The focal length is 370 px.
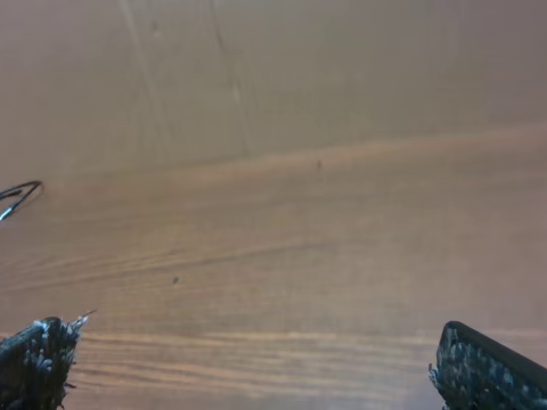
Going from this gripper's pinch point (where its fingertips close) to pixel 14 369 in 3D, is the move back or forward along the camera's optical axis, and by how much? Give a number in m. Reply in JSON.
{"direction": "back", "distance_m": 0.023}

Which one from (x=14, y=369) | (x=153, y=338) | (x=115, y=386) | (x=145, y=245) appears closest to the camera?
(x=14, y=369)

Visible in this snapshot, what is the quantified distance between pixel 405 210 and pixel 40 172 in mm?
700

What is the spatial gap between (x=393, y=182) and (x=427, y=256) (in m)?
0.147

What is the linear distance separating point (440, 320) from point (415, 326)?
0.020 m

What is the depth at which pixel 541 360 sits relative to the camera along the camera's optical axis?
247 millimetres

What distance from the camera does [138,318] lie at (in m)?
0.352

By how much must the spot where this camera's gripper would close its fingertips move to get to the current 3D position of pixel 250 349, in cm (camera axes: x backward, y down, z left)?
(-20.3, 8.2, 1.5)

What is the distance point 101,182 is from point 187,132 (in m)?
0.194

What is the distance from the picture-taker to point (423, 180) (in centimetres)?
46.6

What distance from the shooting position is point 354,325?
11.76 inches

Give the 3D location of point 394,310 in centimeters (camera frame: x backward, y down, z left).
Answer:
(-30.4, 8.6, -9.9)

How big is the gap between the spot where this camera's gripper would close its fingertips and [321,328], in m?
0.222

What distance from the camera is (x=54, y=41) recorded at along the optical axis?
23.31 inches

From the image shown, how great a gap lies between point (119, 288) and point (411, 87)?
48.2cm

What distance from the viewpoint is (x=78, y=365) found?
1.035 feet

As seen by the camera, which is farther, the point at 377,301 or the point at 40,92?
the point at 40,92

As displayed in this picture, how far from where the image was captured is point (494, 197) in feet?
1.339

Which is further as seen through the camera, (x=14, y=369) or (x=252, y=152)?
(x=252, y=152)

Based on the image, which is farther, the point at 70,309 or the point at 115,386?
the point at 70,309

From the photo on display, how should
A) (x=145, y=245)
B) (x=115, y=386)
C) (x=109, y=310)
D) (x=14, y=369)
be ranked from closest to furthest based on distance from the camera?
(x=14, y=369) < (x=115, y=386) < (x=109, y=310) < (x=145, y=245)

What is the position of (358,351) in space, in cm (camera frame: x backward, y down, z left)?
(-27.8, 10.9, -6.3)

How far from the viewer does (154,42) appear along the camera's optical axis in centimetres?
57.0

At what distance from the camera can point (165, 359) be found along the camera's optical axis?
0.304m

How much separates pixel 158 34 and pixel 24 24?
0.769ft

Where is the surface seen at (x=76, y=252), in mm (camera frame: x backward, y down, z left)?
(-479, 63, 261)

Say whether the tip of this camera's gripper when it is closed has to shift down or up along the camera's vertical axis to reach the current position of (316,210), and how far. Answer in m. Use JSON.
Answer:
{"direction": "up", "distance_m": 0.028}
